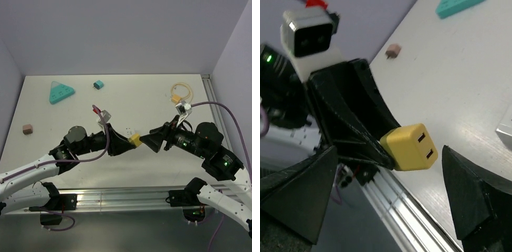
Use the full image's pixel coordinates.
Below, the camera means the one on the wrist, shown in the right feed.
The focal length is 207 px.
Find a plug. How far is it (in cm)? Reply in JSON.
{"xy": [410, 147], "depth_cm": 18.1}
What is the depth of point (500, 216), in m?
0.06
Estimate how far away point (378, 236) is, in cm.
49.3
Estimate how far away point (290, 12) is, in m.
0.19
